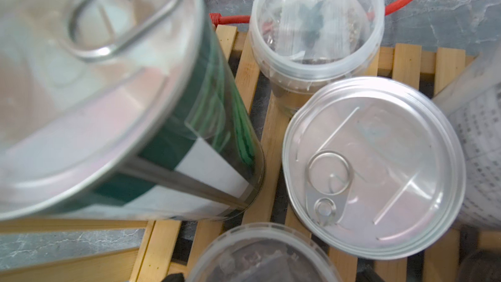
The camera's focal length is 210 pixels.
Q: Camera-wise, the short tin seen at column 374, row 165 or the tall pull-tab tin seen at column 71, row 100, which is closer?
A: It looks like the tall pull-tab tin is nearer.
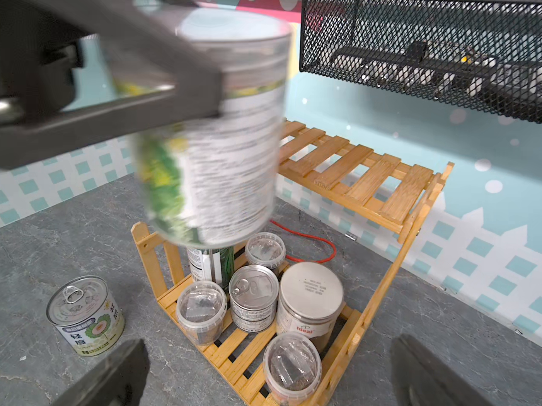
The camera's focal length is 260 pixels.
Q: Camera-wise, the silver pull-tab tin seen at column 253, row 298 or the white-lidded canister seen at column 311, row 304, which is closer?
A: It looks like the white-lidded canister is nearer.
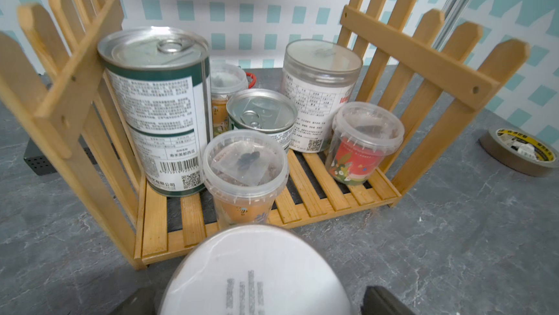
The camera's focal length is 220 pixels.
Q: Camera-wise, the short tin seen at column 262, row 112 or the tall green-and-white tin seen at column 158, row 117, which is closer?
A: It looks like the tall green-and-white tin is nearer.
